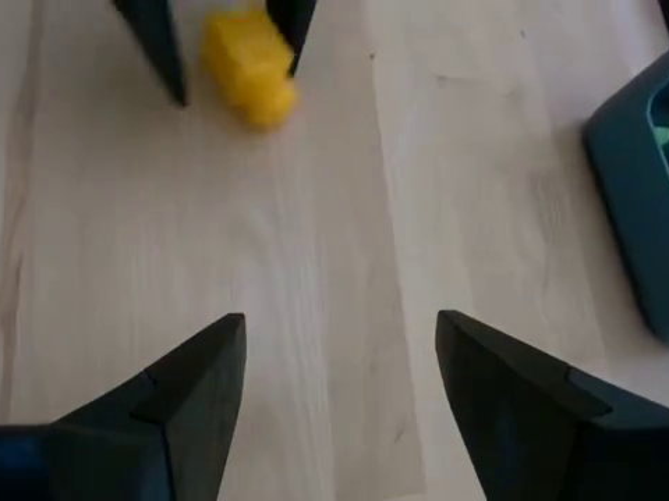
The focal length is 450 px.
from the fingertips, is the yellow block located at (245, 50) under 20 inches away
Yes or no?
Yes
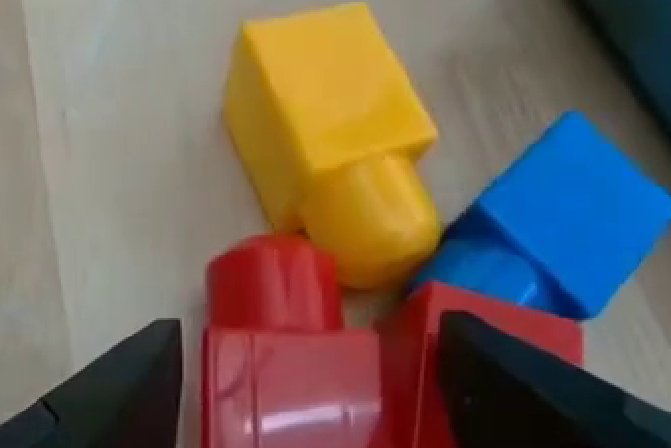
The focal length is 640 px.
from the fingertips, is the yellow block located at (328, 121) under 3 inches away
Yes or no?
Yes
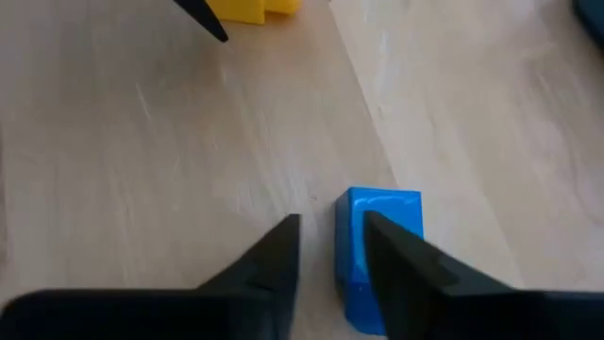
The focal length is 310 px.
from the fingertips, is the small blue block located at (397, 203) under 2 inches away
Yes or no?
Yes
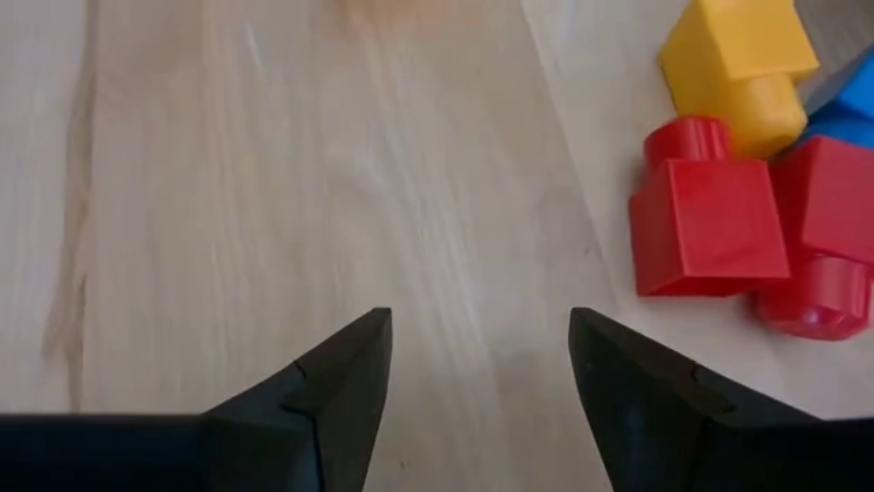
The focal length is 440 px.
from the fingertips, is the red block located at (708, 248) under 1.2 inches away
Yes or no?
No
